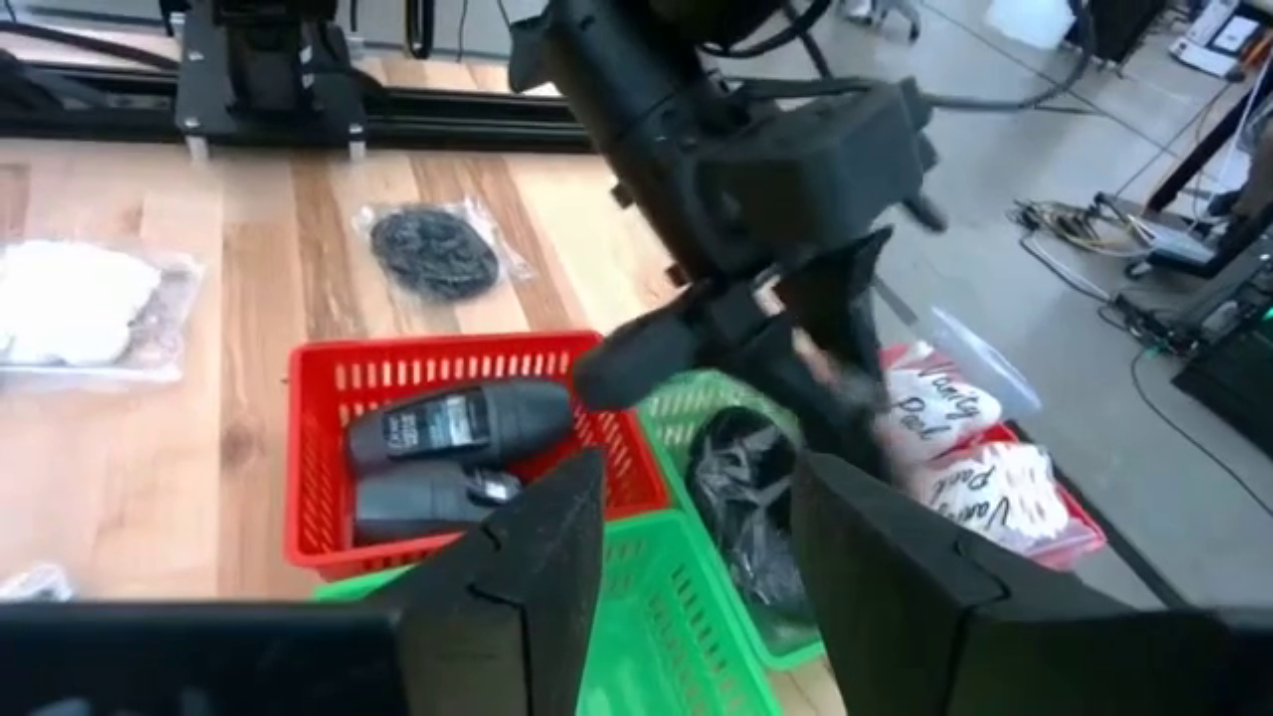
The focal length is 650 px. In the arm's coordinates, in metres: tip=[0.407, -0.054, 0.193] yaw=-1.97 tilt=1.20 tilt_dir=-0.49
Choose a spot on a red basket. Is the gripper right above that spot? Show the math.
Red basket: pixel (351, 376)
Spot straight below the gripper: below the image
Offset right in the image ≈ -0.116 m
Offset up in the image ≈ 0.156 m
Image right, in the arm's axes = (cos(yaw), sin(yaw)) = (cos(-1.97), sin(-1.97)) = (-0.389, -0.921)
Image up, in the arm's axes = (-sin(yaw), cos(yaw)) = (0.921, -0.389)
Move = offset right * image right + offset up * image up = -0.116 * (-0.389, -0.921) + 0.156 * (0.921, -0.389) = (0.189, 0.046) m
Goal = tip + move = (0.407, -0.054) + (0.189, 0.046) = (0.596, -0.008) m
Distance to move = sqrt(0.189^2 + 0.046^2) = 0.195 m
Lined up (within 0.02 m)? 0.195 >= 0.02, so no
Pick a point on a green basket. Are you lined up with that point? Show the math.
Green basket: pixel (673, 665)
Spot straight below the gripper: below the image
Offset right in the image ≈ 0.052 m
Offset up in the image ≈ 0.051 m
Image right, in the arm's axes = (cos(yaw), sin(yaw)) = (cos(-1.97), sin(-1.97)) = (-0.389, -0.921)
Image up, in the arm's axes = (-sin(yaw), cos(yaw)) = (0.921, -0.389)
Move = offset right * image right + offset up * image up = 0.052 * (-0.389, -0.921) + 0.051 * (0.921, -0.389) = (0.027, -0.068) m
Goal = tip + move = (0.407, -0.054) + (0.027, -0.068) = (0.434, -0.122) m
Distance to move = sqrt(0.027^2 + (-0.068)^2) = 0.073 m
Lined up (within 0.02 m)? 0.073 >= 0.02, so no
